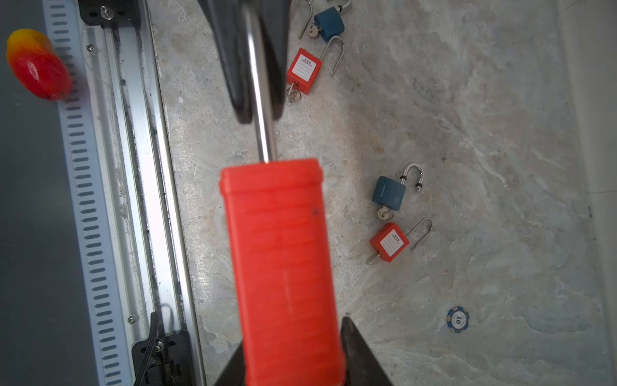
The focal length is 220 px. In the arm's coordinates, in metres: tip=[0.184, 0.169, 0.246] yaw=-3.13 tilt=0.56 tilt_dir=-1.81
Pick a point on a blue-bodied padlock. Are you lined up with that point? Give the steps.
Blue-bodied padlock: at (388, 193)
Spot straight below the gripper: (270, 255)
Gap right in the image: about 0.182 m
Gap up in the image: about 0.088 m
Image right, in the arm's axes = (cos(yaw), sin(yaw)) = (cos(-3.13), sin(-3.13)) = (-1.000, -0.012)
Image up, in the arm's axes = (-sin(yaw), cos(yaw)) = (0.012, -1.000)
Move = gap right * image right + gap up * image up = 0.182 * (-1.000, -0.012) + 0.088 * (0.012, -1.000) = (-0.181, -0.090) m
Target = tip + move = (0.184, 0.169) + (-0.181, -0.090) = (0.003, 0.079) m
Length of the move = sqrt((-0.181)^2 + (-0.090)^2) = 0.202 m
Lined up (within 0.02 m)? 0.202 >= 0.02, so no
